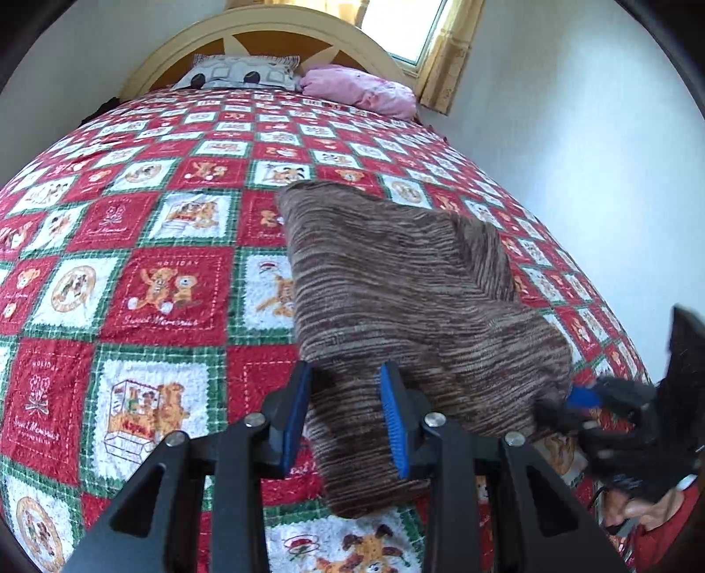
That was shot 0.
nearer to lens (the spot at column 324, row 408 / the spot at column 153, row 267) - The spot at column 324, row 408
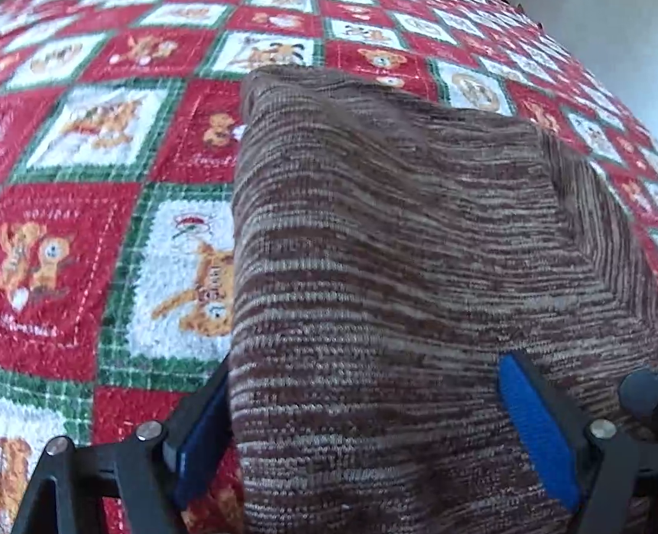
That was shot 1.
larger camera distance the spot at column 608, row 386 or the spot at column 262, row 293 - The spot at column 608, row 386
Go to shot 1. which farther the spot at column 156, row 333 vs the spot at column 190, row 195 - The spot at column 190, row 195
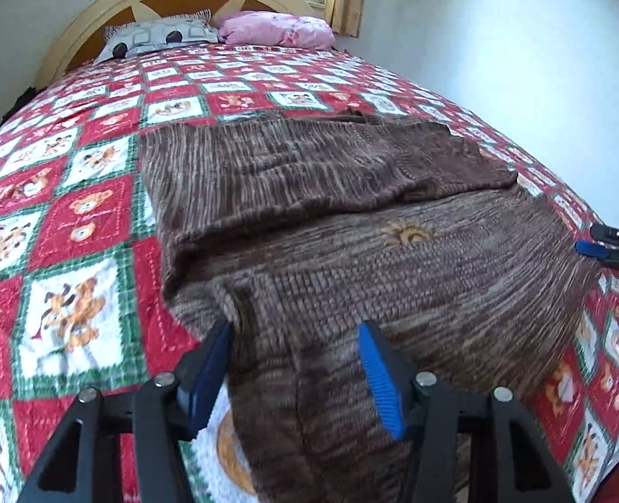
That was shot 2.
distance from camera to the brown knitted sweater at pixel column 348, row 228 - 18.8 cm
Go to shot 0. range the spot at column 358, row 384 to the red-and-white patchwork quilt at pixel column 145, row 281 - 16.5 cm
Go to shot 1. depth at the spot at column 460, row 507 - 8.4 cm
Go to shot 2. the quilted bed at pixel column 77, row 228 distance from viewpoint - 15.1 cm
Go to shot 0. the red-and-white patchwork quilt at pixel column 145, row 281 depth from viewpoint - 15.9 cm
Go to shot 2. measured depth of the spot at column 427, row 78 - 162.7 cm
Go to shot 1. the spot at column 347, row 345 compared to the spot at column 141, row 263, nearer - The spot at column 347, row 345
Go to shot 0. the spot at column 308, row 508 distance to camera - 10.2 cm
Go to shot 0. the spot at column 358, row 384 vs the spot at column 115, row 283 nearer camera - The spot at column 358, row 384
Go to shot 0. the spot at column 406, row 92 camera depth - 102.3 cm
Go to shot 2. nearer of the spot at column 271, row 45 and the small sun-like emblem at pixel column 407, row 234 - The small sun-like emblem at pixel column 407, row 234
